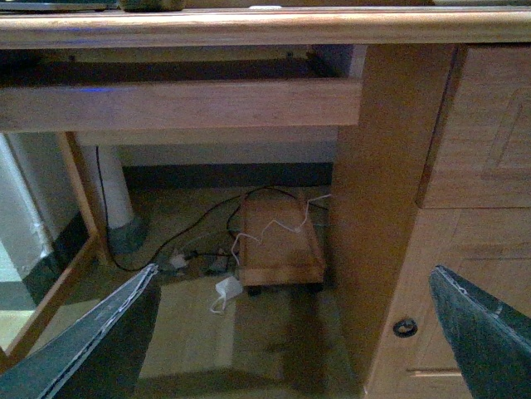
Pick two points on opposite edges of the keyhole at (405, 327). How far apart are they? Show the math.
Real size ≈ 4.1 cm
Opposite edges: (394, 333), (416, 323)
Size in pixels = √((416 - 394)² + (333 - 323)²) = 24 px
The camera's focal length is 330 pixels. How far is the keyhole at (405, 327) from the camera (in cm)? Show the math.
Depth = focal length · real size / size in pixels = 330 · 4.1 / 24 = 56.4 cm
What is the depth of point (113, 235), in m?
1.092
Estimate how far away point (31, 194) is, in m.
0.897
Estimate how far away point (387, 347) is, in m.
0.590
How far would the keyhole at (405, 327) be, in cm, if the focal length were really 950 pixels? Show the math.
Depth = focal length · real size / size in pixels = 950 · 4.1 / 24 = 162.3 cm
